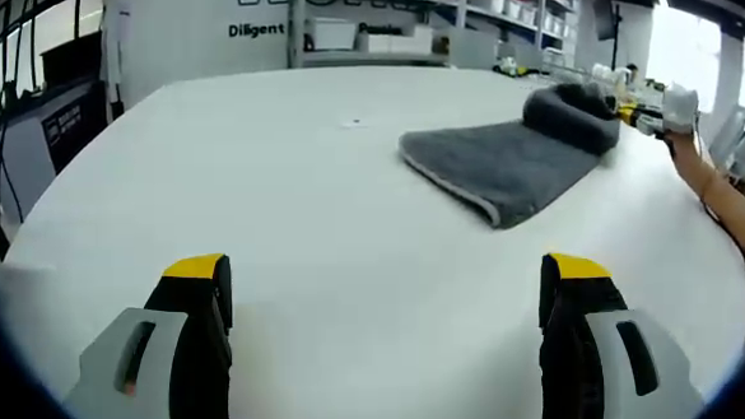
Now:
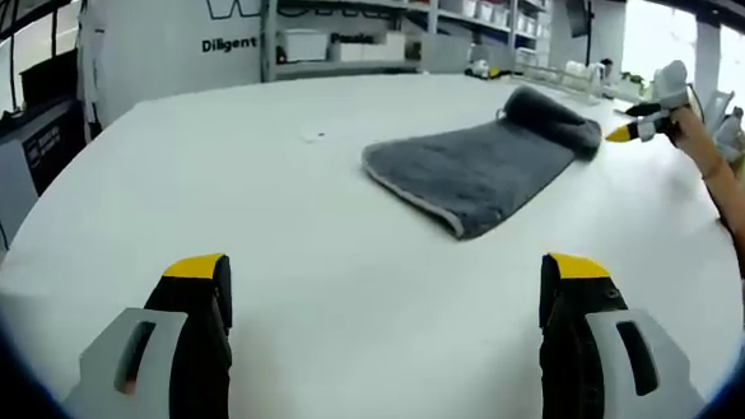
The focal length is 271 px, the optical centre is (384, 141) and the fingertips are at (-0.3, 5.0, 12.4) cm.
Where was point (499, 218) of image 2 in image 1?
[532, 210]
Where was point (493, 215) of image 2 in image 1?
[527, 207]
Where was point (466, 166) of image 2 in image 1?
[500, 158]
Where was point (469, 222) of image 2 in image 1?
[505, 212]
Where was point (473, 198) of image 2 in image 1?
[508, 189]
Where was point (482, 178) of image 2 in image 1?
[515, 171]
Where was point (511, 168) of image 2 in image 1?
[543, 163]
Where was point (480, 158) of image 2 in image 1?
[513, 152]
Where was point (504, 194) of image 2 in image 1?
[538, 187]
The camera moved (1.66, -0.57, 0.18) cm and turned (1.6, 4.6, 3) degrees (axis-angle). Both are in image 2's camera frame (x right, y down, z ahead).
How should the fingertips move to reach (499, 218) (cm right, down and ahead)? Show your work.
Match in image 1: (532, 210)
Lens distortion: too large to triangulate
Depth ≈ 20.6 cm
Right of the camera ≈ 9.7 cm
Down from the camera ≈ 6.5 cm
From the fingertips = (right, down, depth) - fingertips = (9.7, 6.5, 20.6) - (-0.3, 5.0, 12.4) = (10.0, 1.5, 8.2) cm
Between the fingers? no
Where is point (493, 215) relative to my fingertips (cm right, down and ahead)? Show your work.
Match in image 1: (527, 207)
Lens distortion: too large to triangulate
Depth ≈ 20.4 cm
Right of the camera ≈ 9.0 cm
Down from the camera ≈ 6.1 cm
From the fingertips = (right, down, depth) - fingertips = (9.0, 6.1, 20.4) - (-0.3, 5.0, 12.4) = (9.3, 1.1, 8.0) cm
Between the fingers? no
